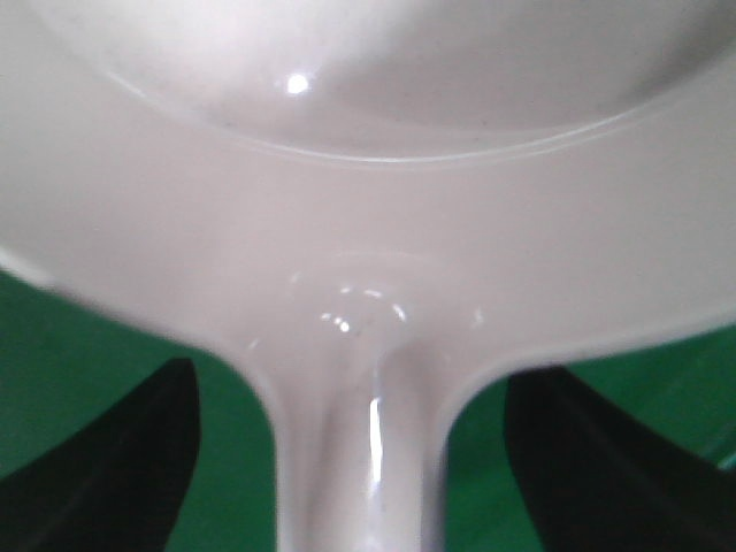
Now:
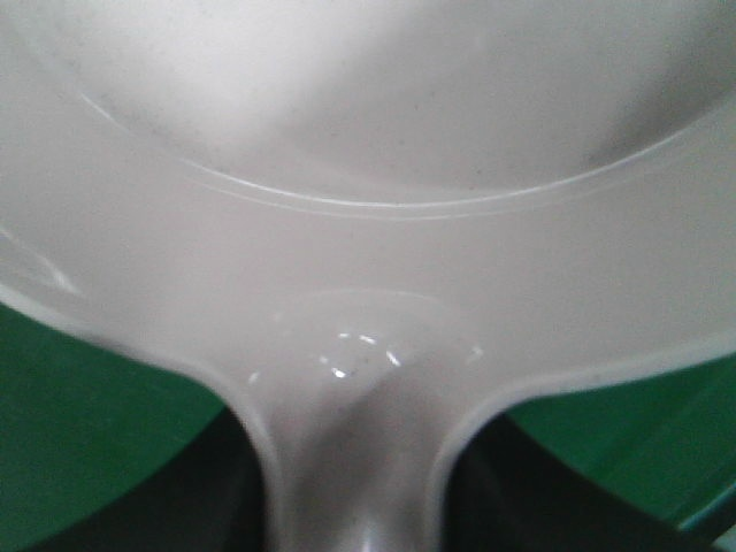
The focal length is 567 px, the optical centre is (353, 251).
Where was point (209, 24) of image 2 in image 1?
out of view
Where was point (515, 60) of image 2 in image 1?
out of view
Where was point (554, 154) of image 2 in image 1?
out of view
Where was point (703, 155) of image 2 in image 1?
out of view
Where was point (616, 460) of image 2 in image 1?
[636, 406]
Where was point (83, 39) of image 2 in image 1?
out of view
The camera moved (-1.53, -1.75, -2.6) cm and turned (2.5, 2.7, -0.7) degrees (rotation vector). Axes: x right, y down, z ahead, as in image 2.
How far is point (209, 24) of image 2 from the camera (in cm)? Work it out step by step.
Same point in image 1: out of view, so can't triangulate
Depth ≈ 11.7 cm
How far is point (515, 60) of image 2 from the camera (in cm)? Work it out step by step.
Same point in image 1: out of view, so can't triangulate
Depth ≈ 11.6 cm
